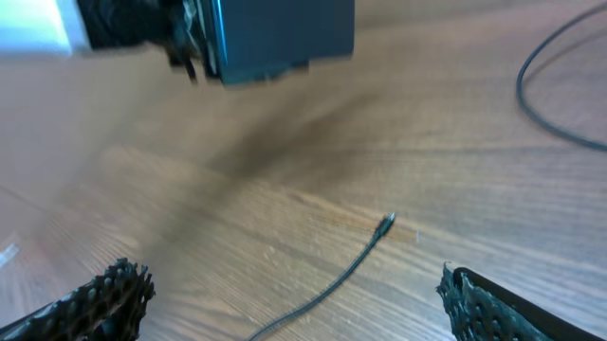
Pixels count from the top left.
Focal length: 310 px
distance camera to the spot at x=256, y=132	55.4 centimeters
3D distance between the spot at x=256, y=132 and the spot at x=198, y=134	17.1 centimeters
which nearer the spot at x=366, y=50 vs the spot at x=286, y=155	the spot at x=286, y=155
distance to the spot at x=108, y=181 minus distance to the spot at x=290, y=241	35.4 centimeters
